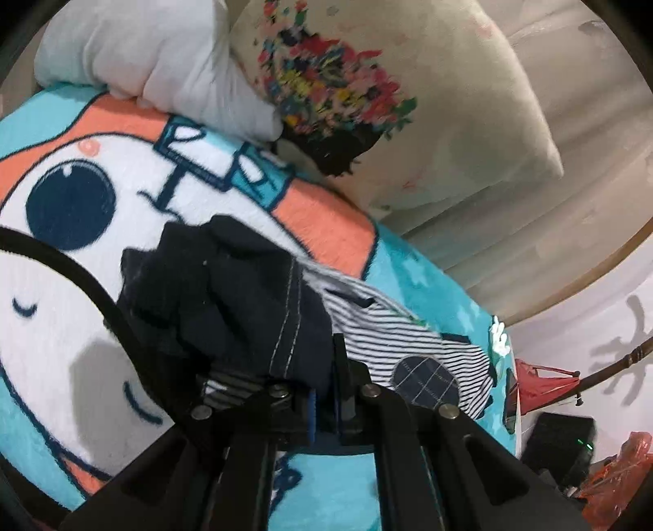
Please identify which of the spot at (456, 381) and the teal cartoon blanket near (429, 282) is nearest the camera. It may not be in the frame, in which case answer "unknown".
The spot at (456, 381) is closer.
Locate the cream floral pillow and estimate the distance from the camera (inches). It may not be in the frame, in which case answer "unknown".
(367, 94), 6.7 inches
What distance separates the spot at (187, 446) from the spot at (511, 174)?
About 13.0 inches.
